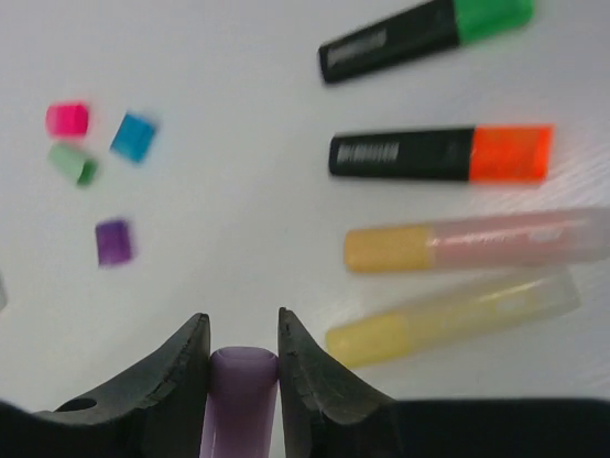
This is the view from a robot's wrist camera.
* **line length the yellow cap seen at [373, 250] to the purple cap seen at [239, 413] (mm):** 121
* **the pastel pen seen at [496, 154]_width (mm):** 26
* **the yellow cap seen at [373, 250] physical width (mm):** 22
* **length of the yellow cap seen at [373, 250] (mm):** 41
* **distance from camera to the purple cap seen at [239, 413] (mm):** 137
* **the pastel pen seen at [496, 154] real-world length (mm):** 104
